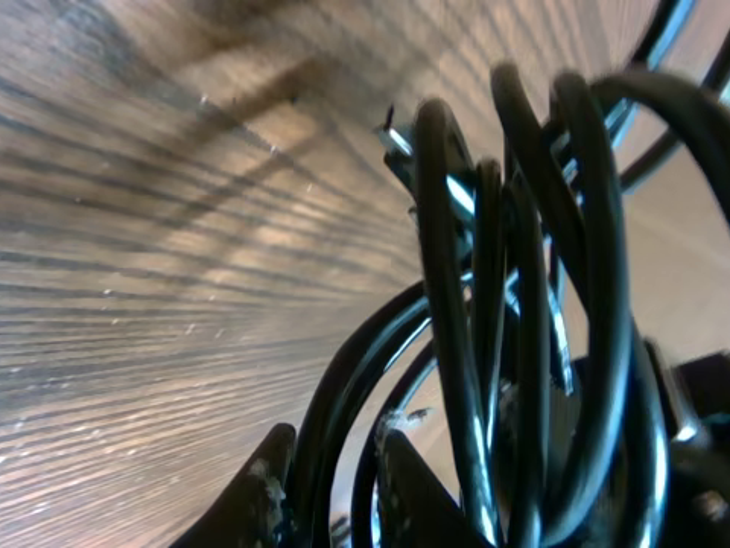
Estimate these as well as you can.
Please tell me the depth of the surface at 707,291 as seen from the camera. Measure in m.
~0.798 m
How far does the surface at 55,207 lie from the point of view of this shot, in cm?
~7.7 cm
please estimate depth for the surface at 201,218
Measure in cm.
~10.4 cm
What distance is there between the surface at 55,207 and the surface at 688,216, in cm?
~94.6 cm
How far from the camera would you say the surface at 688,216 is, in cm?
~82.3 cm
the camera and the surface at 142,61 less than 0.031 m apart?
No
